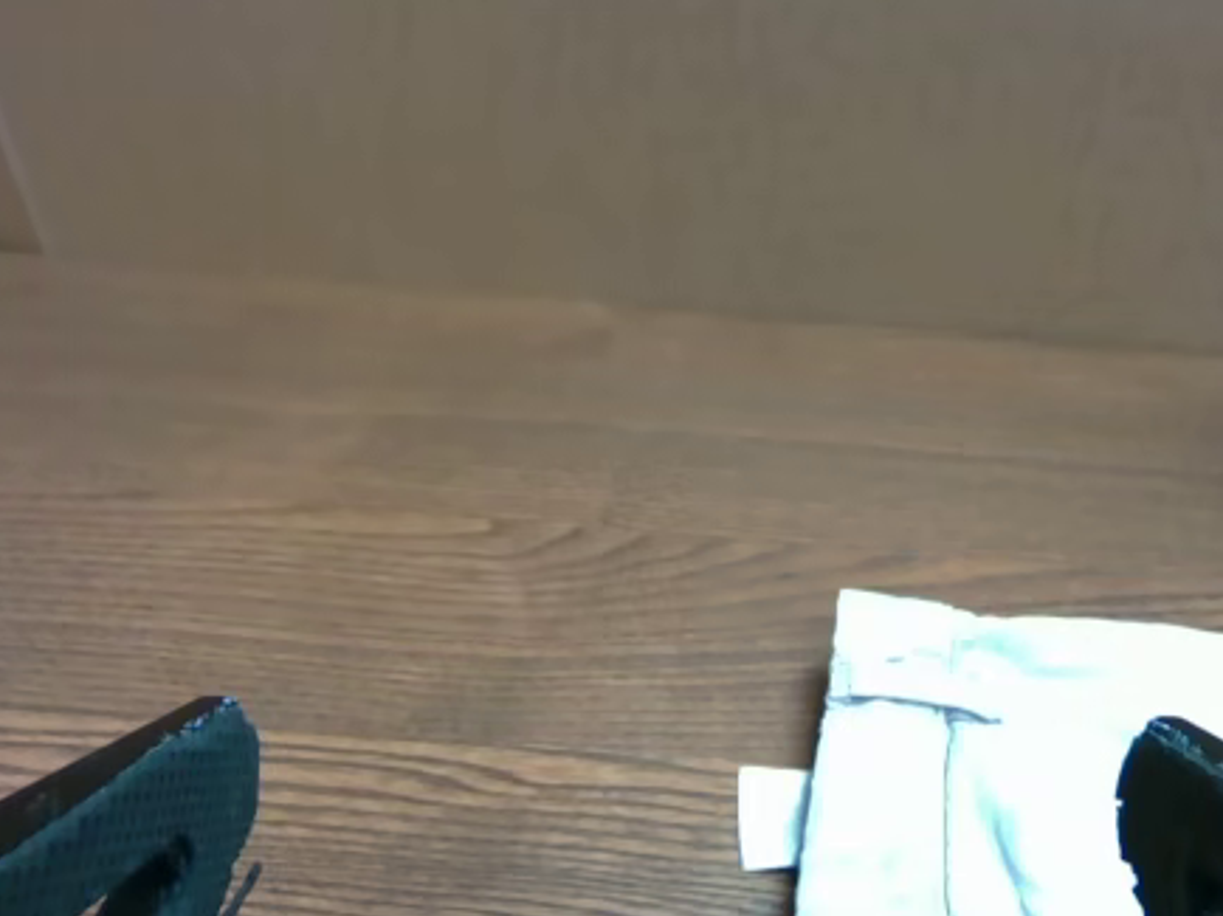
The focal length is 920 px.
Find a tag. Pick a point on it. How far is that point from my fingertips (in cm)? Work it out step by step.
Where the fingertips would meet: at (686, 752), depth ≈ 9.5 cm
Tag: at (770, 818), depth ≈ 28.3 cm
Forward = object depth - fingertip depth = 28.3 - 9.5 = 18.8 cm
Right of the fingertips ≈ 2.4 cm
Down from the fingertips ≈ 8.7 cm
Straight-line distance = sqrt(forward^2 + right^2 + down^2) = sqrt(18.8^2 + 2.4^2 + 8.7^2) = 20.9 cm
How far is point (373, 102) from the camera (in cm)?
55.1
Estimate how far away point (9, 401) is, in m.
0.459
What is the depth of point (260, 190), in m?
0.584
